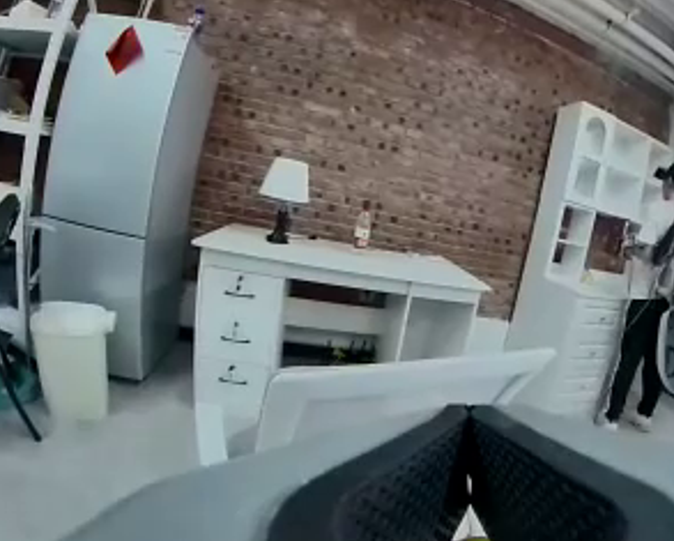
Estimate the distance from the camera to the point at x=509, y=141. [metres] Digits only. -> 1.94
distance from camera to the point at x=417, y=157 (metres)? Digits only. -> 1.97
Is the gap between the camera and the point at x=194, y=1 smaller than 0.8 m? -> no
Could you estimate how far the point at x=587, y=408 is from the camera (metres)? Digits only. -> 1.70
Are the camera and the point at x=394, y=130 separated by more than 0.93 m? -> yes
Say the depth of the point at x=302, y=249. [metres] Digits only. -> 1.58
